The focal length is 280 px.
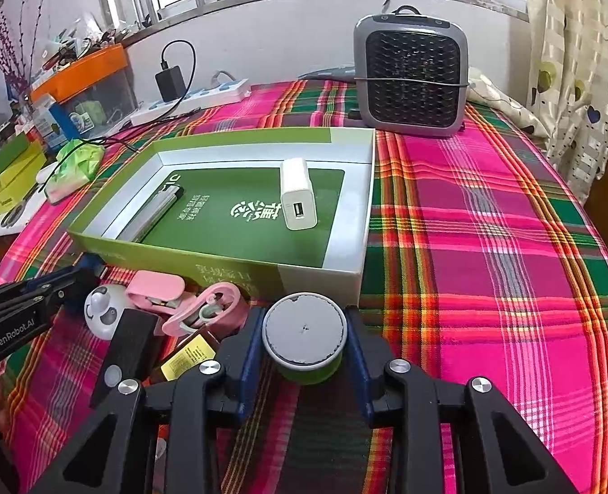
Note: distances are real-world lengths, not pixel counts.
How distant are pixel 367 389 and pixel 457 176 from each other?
211 mm

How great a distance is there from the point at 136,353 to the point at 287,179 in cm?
13.7

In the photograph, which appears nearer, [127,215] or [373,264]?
[373,264]

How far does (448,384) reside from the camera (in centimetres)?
7.3

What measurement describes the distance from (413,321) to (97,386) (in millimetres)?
173

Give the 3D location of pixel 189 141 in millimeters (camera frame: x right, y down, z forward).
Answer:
(-119, -110, 256)

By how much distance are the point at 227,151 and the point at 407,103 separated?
187 millimetres

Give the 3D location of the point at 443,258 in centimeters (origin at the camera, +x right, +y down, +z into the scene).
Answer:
(8.8, 0.7, 15.8)

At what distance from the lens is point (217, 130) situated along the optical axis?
0.333 metres

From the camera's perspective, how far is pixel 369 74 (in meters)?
0.229

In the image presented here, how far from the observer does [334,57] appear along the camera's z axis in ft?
1.737

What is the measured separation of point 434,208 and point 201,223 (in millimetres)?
179

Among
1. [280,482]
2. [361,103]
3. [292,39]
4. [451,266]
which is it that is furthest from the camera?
[292,39]

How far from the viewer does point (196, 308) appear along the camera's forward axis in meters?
0.139

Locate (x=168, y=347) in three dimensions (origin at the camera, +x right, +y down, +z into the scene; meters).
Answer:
(-0.079, 0.059, 0.140)

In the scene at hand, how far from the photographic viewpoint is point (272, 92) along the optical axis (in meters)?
0.434

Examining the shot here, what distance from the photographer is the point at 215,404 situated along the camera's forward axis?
0.068 m

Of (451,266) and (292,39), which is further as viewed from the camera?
(292,39)

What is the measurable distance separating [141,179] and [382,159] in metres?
0.251

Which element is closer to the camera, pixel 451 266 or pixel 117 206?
pixel 451 266

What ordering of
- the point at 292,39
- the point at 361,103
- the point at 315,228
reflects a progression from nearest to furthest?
1. the point at 315,228
2. the point at 361,103
3. the point at 292,39

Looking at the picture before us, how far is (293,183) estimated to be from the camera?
16.9cm

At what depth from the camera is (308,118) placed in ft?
1.013
